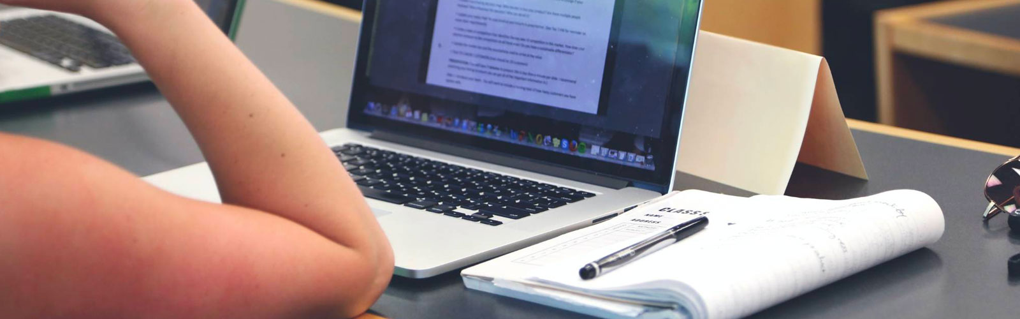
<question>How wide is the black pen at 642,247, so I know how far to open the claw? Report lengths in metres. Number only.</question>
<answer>0.01</answer>
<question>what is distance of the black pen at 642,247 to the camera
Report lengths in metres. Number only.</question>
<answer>1.19</answer>
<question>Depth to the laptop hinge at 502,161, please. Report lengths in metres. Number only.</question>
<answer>1.52</answer>
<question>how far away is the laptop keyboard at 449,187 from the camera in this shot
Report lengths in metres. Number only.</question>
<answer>1.42</answer>
